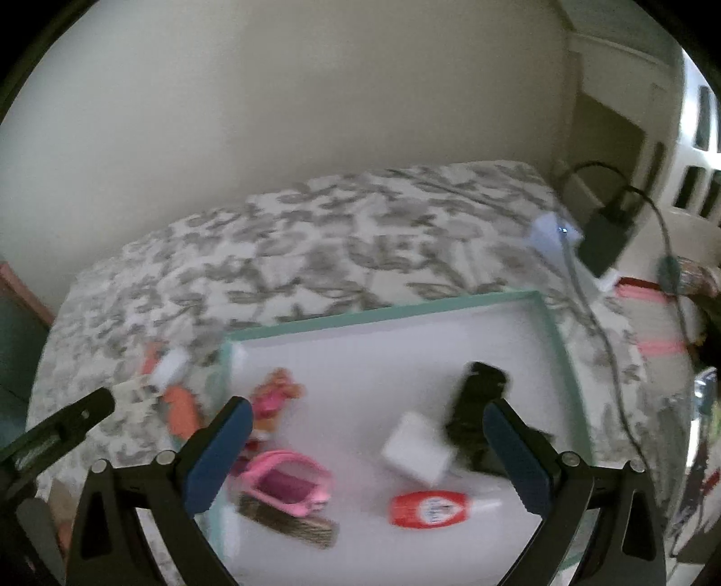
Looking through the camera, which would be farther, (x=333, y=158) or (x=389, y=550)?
(x=333, y=158)

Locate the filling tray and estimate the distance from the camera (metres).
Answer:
(555, 340), 0.193 metres

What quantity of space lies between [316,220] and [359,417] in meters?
0.26

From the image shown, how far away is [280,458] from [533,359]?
222 mm

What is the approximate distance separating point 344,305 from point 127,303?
0.41 metres

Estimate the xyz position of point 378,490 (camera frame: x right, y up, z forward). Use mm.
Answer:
(9, -127, 176)

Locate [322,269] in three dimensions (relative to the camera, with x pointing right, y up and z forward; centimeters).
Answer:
(-4.7, 5.3, 29.9)

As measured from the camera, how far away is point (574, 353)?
0.665ft

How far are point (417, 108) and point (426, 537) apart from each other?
54.1 cm

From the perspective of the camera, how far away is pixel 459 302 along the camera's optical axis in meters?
0.22

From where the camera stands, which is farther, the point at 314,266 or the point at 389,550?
the point at 314,266

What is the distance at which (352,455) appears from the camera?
0.636ft

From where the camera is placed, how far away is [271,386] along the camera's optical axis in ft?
0.65

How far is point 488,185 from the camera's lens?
347mm

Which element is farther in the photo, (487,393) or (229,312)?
(229,312)

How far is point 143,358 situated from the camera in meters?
0.28

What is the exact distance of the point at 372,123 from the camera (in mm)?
378

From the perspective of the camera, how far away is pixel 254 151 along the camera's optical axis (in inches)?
15.88
